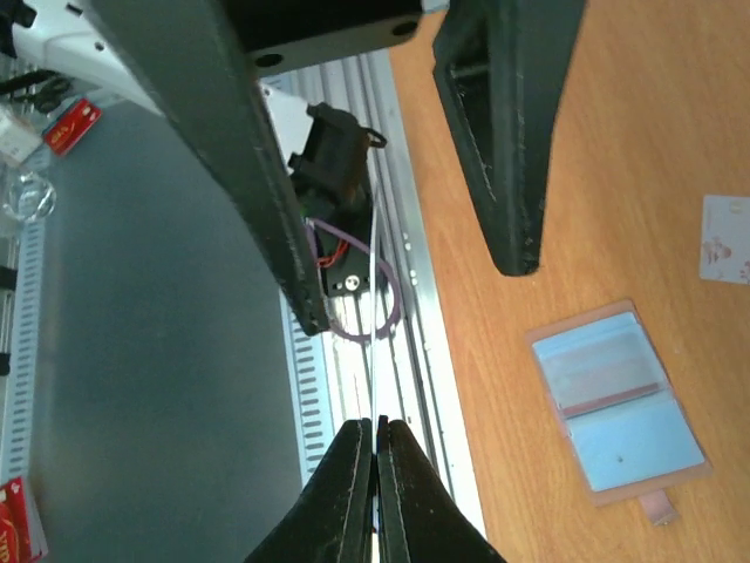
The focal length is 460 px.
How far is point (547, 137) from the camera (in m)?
0.094
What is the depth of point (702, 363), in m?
0.405
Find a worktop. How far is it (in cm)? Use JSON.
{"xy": [633, 176], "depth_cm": 46.2}
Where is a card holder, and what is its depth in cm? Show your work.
Location: (614, 405)
Edges: (569, 440), (675, 395)
Size in the image = sqrt((675 - 569)**2 + (440 - 395)**2) = 115 px
Physical size ~ 9.9 cm
Distance from the camera = focal length * physical size / size in the image = 460 * 9.9 / 115 = 39.6 cm
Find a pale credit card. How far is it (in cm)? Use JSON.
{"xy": [724, 241], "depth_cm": 42.6}
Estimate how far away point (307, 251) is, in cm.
9.7
